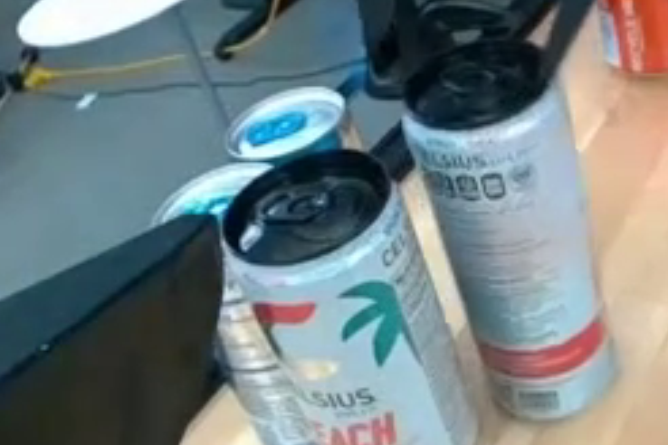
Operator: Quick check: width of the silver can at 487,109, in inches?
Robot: Approx. 2.1 in
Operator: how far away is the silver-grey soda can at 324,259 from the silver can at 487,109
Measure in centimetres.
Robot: Approx. 8.0 cm
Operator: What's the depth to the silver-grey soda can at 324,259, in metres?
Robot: Approx. 0.257 m
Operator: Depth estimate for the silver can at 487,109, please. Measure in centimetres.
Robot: Approx. 30.2 cm
